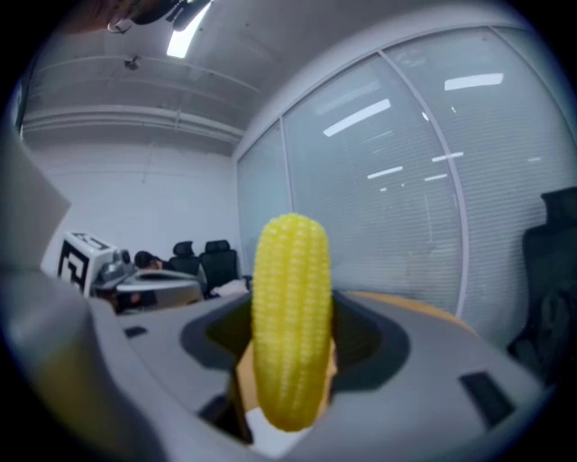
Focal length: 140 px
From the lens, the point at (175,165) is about 5.0 ft away.
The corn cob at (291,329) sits 0.2 ft from the camera.
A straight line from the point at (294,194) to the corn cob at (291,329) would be 3.6 ft long.
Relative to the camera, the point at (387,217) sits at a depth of 2.1 ft.
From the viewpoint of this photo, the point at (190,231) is 5.2 ft away.
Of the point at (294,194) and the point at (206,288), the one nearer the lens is the point at (294,194).
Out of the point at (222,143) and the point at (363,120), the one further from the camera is the point at (222,143).
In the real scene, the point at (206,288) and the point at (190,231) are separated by 2.6 ft, point to point.
